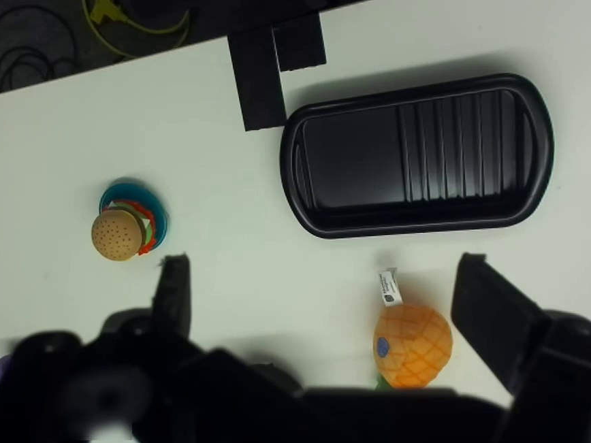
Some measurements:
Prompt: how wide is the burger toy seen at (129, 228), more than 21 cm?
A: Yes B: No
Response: B: No

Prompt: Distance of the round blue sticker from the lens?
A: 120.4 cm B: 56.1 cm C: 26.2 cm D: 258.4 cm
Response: B: 56.1 cm

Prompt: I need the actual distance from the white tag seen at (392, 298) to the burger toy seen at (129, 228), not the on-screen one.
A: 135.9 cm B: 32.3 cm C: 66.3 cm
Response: B: 32.3 cm

